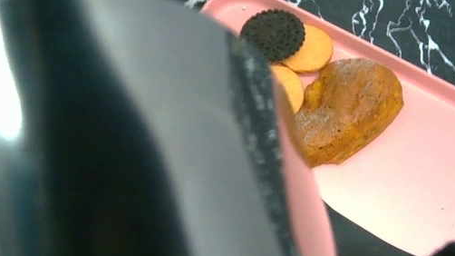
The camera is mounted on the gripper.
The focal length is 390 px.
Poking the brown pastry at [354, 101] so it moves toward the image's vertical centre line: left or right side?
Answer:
right
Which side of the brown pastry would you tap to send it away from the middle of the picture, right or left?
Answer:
left
